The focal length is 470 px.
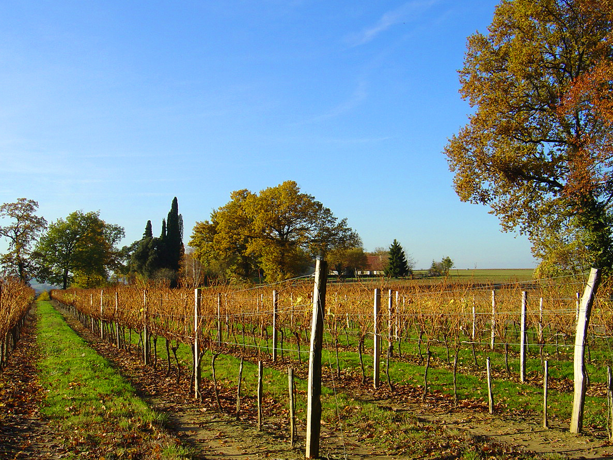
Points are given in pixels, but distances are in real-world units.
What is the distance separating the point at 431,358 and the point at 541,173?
9.48 metres

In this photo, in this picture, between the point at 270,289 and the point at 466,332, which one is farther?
the point at 270,289

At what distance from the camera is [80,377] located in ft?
32.3

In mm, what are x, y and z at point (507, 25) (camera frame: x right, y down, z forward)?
(7898, -8048, 18475)

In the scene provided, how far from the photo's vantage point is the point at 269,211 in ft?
139

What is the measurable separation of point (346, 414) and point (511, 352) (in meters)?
7.87

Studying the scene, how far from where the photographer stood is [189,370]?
447 inches

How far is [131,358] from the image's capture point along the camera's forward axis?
1395 cm

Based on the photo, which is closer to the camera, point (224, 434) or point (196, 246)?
point (224, 434)

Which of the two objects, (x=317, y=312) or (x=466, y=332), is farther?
(x=466, y=332)

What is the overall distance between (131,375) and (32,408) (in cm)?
361

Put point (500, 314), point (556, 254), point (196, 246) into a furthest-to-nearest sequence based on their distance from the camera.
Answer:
point (196, 246) → point (556, 254) → point (500, 314)

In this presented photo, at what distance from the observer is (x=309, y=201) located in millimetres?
42626

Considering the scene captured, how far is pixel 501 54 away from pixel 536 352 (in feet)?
38.3

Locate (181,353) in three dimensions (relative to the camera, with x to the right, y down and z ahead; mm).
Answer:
(-3727, 3674, 13942)

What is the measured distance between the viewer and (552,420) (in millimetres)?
6990

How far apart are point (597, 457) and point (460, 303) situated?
22.2 ft

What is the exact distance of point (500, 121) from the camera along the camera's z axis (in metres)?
18.1

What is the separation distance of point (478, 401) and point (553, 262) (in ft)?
36.3

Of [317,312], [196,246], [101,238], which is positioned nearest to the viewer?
[317,312]

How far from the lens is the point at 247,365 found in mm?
11749

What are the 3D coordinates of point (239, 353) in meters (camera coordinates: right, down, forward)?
(-1.97, 3.66, 13.89)

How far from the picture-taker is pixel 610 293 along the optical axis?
13.5 meters
